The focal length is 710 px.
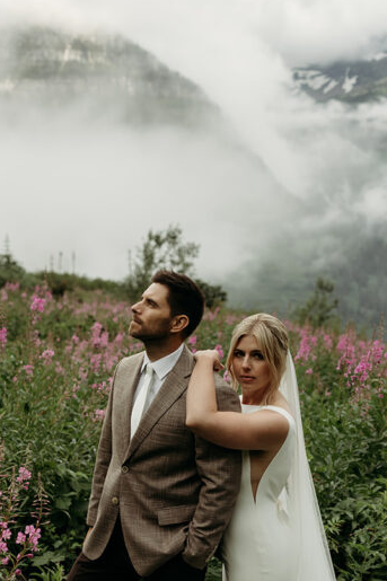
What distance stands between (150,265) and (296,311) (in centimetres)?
597

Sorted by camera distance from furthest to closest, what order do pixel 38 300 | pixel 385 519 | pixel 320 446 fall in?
pixel 38 300 → pixel 320 446 → pixel 385 519

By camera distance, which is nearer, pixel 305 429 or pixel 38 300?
pixel 305 429

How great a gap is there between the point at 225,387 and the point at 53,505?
6.85 feet

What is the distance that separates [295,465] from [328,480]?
166 cm

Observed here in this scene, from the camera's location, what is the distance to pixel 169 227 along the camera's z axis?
75.4ft

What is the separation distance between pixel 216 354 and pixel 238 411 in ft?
1.09

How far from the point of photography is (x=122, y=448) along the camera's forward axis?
12.9 ft

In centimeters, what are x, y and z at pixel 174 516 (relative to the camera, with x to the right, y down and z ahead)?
(-10, 121, 374)

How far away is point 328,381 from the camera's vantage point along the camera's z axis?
970 centimetres

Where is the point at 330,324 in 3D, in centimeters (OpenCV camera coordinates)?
(339, 86, 1737)

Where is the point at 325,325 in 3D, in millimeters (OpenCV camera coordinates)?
(3090, 839, 16386)

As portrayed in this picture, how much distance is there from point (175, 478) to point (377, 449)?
104 inches

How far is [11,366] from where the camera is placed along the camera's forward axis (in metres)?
8.09

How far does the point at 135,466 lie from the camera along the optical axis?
12.5ft

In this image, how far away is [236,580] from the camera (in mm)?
3878

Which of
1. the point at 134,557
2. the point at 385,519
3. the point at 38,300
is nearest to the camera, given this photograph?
the point at 134,557

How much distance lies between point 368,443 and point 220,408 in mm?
2432

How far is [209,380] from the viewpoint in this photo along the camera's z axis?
375 cm

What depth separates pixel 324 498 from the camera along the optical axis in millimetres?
5514

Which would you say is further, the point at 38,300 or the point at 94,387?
the point at 38,300

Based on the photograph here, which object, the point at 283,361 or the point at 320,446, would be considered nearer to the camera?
the point at 283,361

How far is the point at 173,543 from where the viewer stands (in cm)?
367
